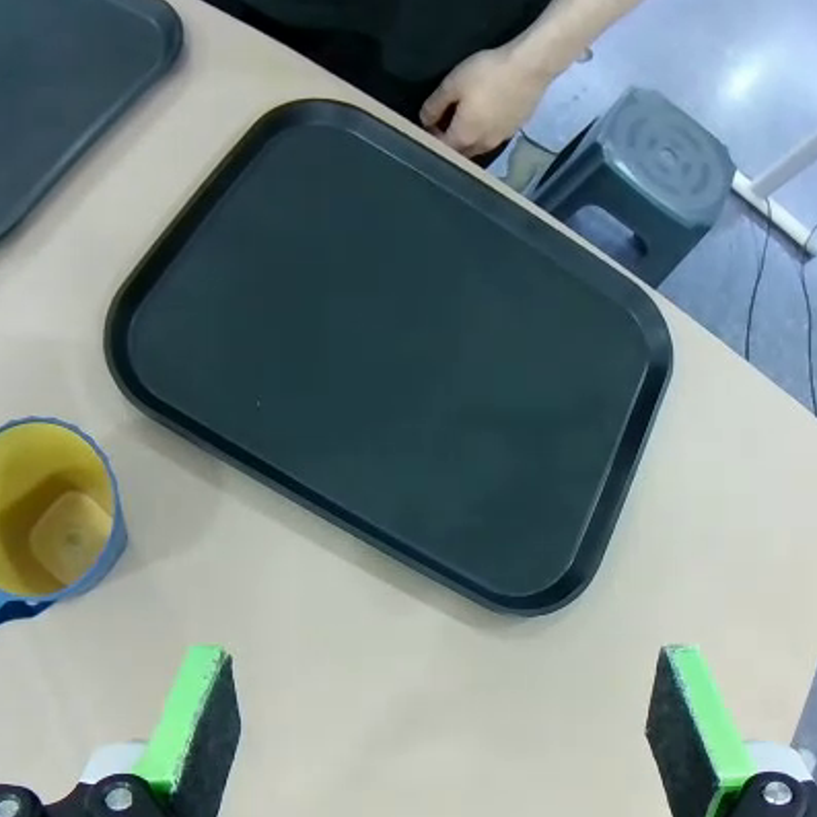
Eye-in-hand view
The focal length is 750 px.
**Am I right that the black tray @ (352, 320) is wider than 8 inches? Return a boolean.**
True

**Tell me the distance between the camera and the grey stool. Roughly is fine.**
49 inches

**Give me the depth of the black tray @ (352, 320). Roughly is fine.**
19 inches

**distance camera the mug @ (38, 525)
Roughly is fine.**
15 inches

